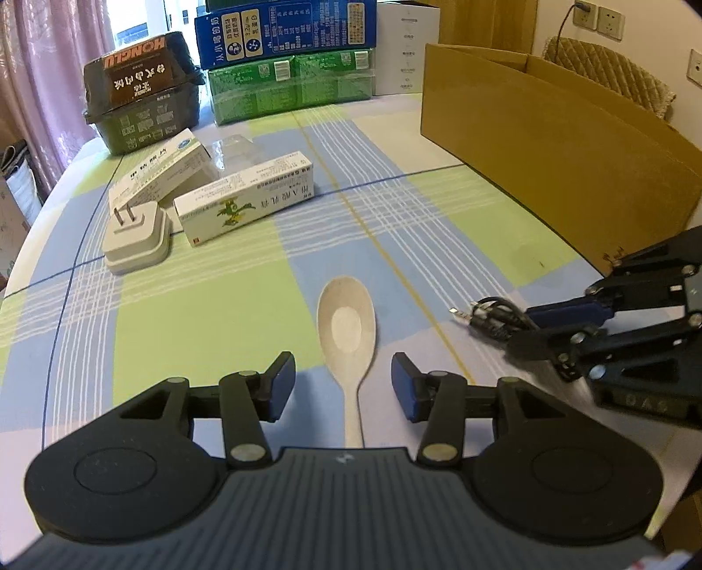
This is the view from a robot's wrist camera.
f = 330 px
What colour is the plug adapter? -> The plug adapter is white.
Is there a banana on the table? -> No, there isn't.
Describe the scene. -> A pale spoon lies on a checked tablecloth between the black fingers of a gripper. Behind it are a white plug adapter, small cartons, dark food tubs and stacked blue and green boxes. An open cardboard box and another black gripper holding a dark cable are on the right.
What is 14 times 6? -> 84
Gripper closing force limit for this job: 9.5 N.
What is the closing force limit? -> The closing force limit is 9.5 N.
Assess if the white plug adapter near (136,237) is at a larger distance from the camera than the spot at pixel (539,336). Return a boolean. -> True
